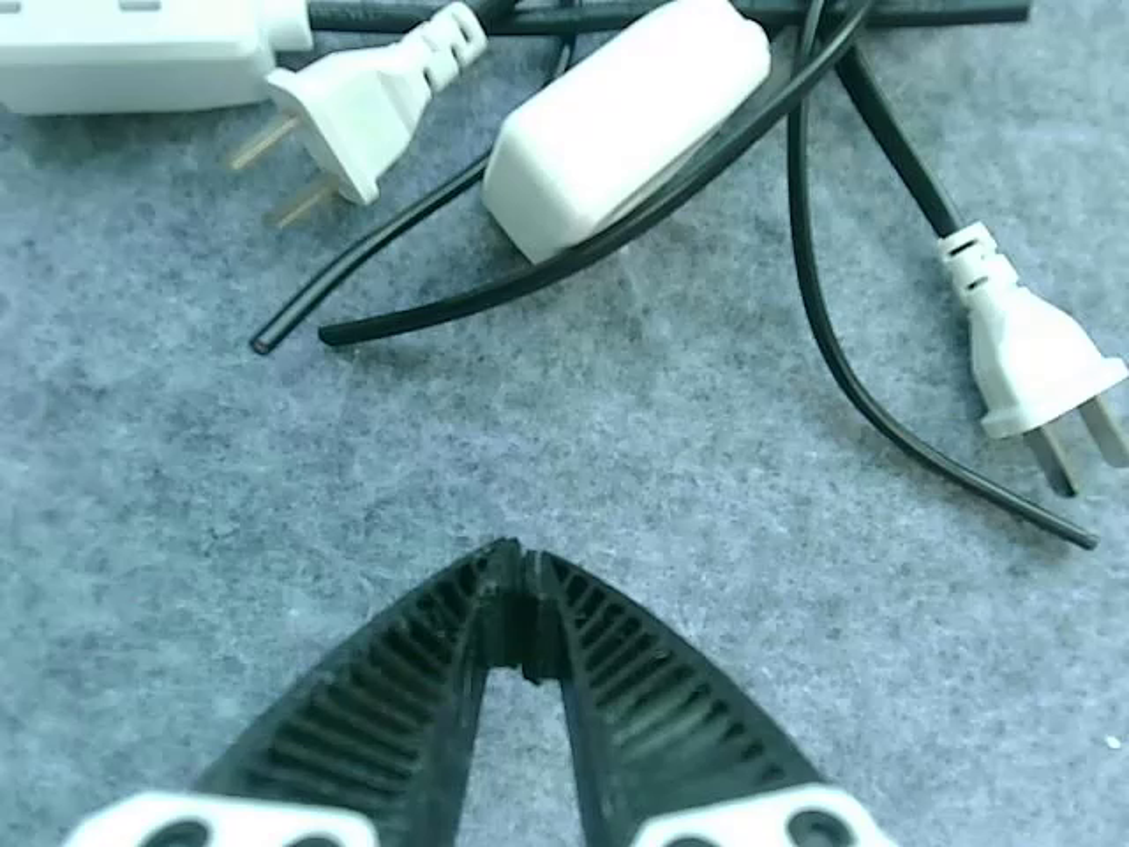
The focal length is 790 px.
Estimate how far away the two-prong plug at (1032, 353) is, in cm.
15.4
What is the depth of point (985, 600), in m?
0.15
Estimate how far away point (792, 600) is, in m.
0.15
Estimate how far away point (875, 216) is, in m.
0.16
